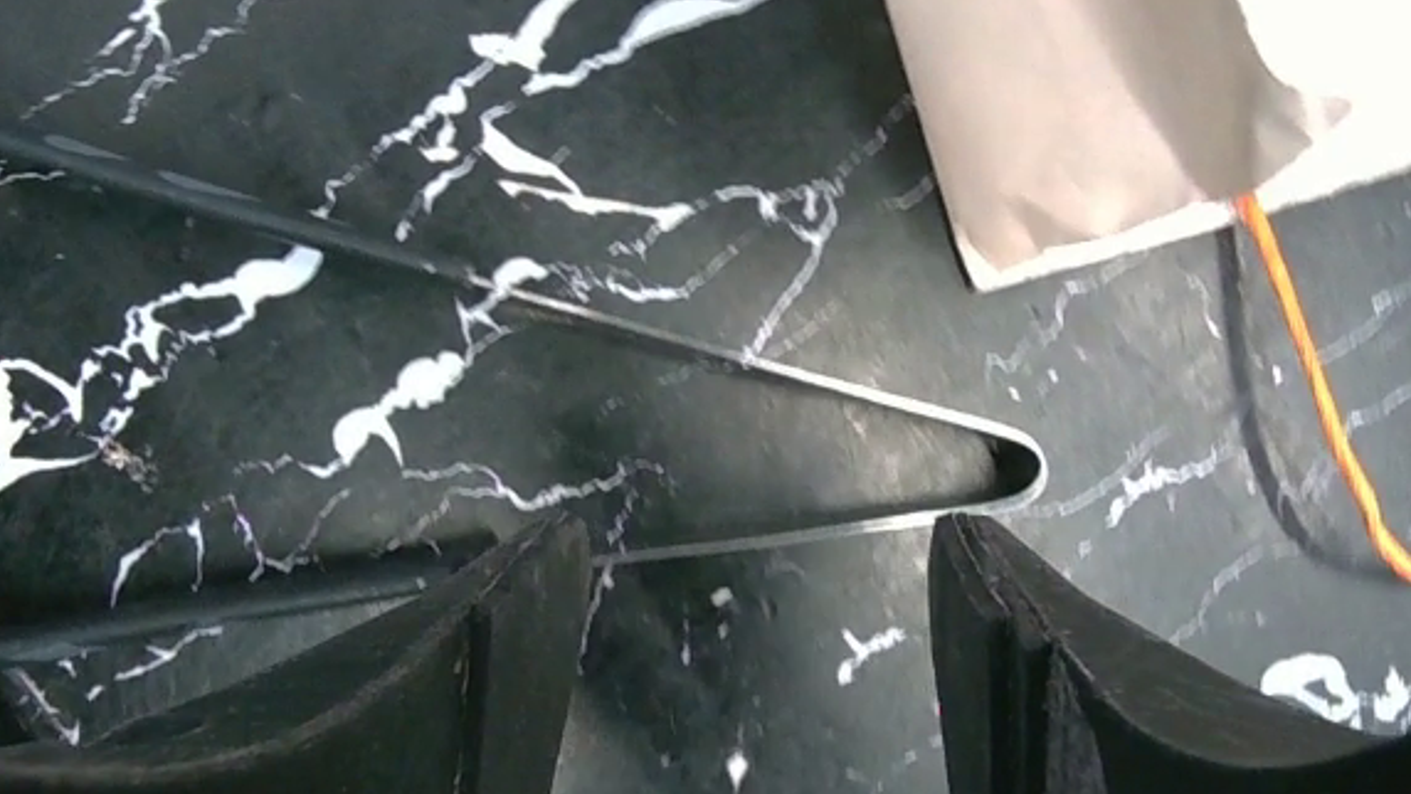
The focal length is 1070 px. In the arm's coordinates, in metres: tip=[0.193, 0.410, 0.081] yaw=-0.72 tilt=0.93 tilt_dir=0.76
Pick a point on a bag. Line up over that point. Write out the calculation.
Bag: pixel (1150, 6)
Where the gripper would land: (730, 511)
Gap right in the image ≈ 0.062 m
Gap up in the image ≈ 0.080 m
Image right, in the arm's axes = (cos(yaw), sin(yaw)) = (cos(-0.72), sin(-0.72)) = (0.752, -0.659)
Image up, in the arm's axes = (-sin(yaw), cos(yaw)) = (0.659, 0.752)
Move = gap right · image right + gap up · image up = 0.062 · (0.752, -0.659) + 0.080 · (0.659, 0.752) = (0.099, 0.019) m
Goal = tip + move = (0.193, 0.410) + (0.099, 0.019) = (0.292, 0.429) m
Length of the move = √(0.099² + 0.019²) = 0.101 m
Lined up before moving (within 0.02 m)? 0.101 ≥ 0.02, so no
